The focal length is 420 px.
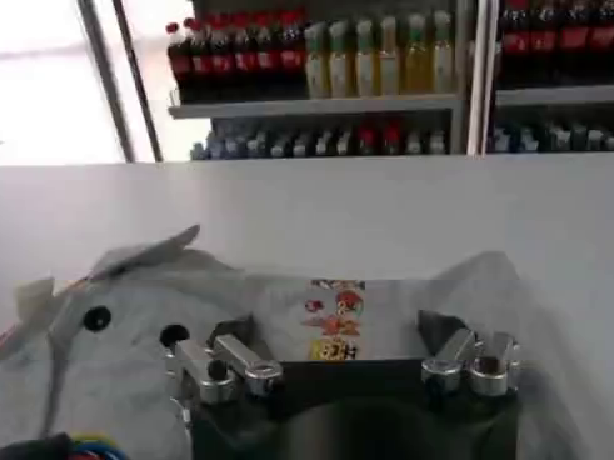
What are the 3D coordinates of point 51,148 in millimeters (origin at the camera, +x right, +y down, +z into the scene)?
(-1398, -448, 2345)

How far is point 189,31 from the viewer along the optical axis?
129.4cm

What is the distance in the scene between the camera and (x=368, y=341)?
0.224m

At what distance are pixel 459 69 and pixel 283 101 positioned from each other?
507mm

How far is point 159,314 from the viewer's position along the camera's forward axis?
0.262m

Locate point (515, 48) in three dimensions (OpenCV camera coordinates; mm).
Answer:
(552, -480, 1066)

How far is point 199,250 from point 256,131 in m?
1.230

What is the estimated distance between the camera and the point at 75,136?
2281 millimetres

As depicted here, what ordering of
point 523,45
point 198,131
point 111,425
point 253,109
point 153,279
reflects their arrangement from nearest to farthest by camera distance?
point 111,425
point 153,279
point 523,45
point 253,109
point 198,131

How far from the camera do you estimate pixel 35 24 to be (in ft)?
6.712

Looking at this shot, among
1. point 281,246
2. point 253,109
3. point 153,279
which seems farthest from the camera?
point 253,109

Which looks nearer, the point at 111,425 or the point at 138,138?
the point at 111,425

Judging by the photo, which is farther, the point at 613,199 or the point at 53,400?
the point at 613,199

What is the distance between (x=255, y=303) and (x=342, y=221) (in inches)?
5.07

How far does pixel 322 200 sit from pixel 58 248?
24.0 cm

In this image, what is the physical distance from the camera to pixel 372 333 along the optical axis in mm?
229

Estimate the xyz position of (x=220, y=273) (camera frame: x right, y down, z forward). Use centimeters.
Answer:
(-5.9, 3.0, 29.1)

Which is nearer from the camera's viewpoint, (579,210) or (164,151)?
(579,210)

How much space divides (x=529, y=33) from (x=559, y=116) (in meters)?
0.336

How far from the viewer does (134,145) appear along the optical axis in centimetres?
219.9

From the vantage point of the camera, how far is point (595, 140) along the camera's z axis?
3.615ft

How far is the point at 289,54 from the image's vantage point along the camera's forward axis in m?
1.211

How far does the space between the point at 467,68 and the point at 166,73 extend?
4.830 ft
